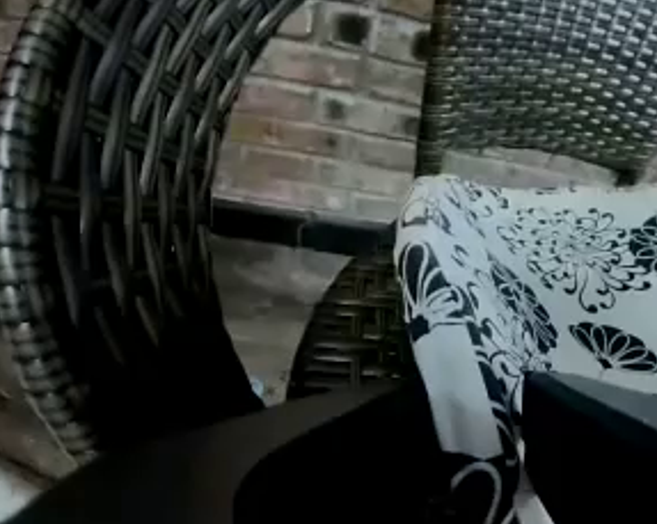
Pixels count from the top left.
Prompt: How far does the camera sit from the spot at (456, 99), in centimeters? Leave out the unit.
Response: 22.4

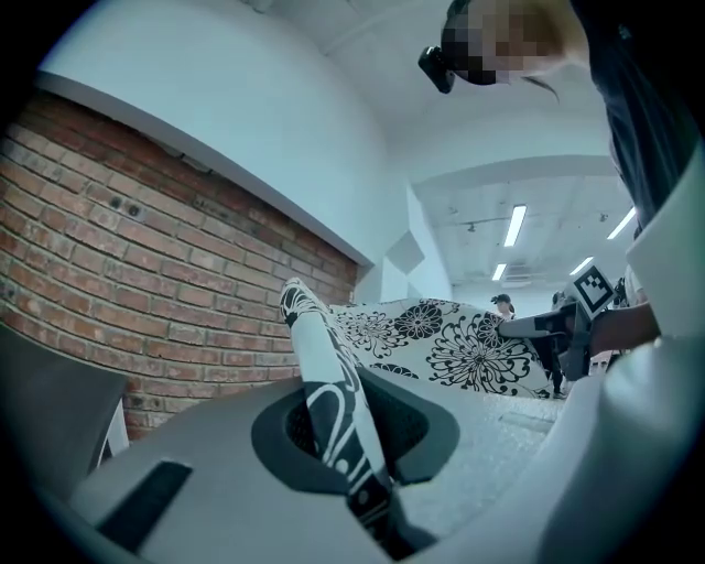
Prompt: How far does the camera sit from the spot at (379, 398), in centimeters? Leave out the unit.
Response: 7.4

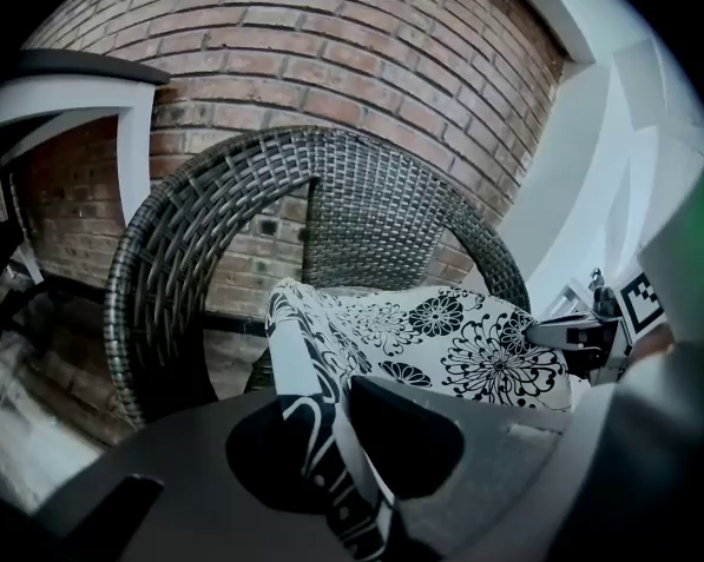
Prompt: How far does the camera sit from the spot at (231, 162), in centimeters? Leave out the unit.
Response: 12.3

